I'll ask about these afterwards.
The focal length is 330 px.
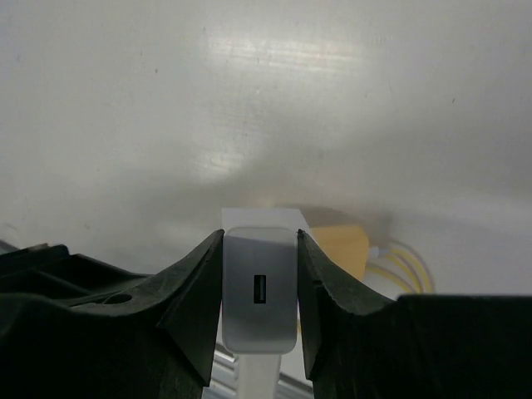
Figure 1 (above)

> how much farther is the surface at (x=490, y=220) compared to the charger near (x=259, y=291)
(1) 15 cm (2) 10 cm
(2)
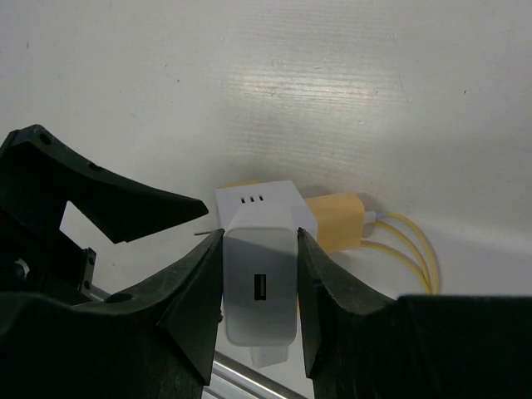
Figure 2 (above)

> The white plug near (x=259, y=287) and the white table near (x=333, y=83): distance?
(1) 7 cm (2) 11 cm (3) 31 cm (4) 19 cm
(4)
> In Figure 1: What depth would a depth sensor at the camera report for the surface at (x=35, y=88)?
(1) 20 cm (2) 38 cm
(2)
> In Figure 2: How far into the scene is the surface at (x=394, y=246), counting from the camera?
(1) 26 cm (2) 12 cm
(1)
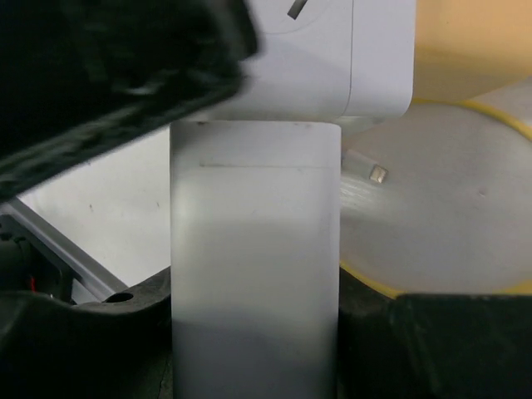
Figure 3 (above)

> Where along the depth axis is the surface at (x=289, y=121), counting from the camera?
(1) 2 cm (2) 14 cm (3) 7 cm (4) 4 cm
(3)
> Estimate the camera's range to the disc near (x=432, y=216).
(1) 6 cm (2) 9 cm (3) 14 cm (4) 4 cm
(3)
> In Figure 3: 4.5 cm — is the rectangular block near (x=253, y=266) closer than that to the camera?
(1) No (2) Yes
(1)
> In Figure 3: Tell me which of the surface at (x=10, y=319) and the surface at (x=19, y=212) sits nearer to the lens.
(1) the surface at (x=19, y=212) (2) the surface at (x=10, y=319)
(2)
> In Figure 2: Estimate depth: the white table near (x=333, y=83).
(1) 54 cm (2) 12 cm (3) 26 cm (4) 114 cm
(3)
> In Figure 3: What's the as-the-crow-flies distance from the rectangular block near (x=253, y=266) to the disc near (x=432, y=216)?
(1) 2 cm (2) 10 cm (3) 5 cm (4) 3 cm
(2)
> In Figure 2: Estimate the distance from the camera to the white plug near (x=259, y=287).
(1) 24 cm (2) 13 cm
(2)
